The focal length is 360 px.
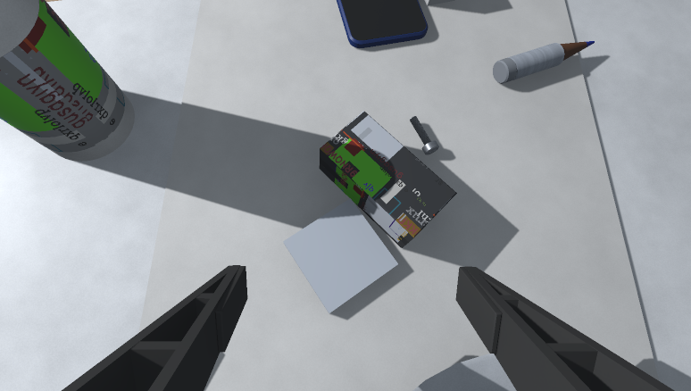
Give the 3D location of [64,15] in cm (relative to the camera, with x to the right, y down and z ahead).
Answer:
(-23.6, -15.1, 29.3)

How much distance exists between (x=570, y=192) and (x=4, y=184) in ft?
1.329

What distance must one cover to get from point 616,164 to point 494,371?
19.3 cm

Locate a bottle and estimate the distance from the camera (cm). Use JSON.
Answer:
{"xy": [35, 71], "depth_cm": 17.9}

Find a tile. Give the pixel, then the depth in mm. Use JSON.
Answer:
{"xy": [339, 254], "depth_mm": 234}

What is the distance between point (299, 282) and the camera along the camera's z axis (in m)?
0.233

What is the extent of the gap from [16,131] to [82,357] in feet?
0.569

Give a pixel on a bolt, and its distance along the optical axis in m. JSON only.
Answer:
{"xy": [424, 137], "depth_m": 0.267}

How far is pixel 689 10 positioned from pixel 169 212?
1.602 ft

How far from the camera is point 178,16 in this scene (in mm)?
301

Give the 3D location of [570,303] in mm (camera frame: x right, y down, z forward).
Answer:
(149, 71, 243)

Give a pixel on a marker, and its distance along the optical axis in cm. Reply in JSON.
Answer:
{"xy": [535, 61], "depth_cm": 28.6}

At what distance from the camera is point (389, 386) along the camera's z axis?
218mm

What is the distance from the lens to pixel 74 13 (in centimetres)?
29.4

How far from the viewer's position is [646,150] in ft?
0.953

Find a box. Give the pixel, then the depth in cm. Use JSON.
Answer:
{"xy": [384, 178], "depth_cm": 22.5}

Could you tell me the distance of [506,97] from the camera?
0.294 metres

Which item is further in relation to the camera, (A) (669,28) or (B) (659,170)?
(A) (669,28)

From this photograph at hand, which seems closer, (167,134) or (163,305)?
(163,305)

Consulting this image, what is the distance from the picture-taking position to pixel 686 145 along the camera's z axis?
29.4 centimetres

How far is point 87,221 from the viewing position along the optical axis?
0.782 ft
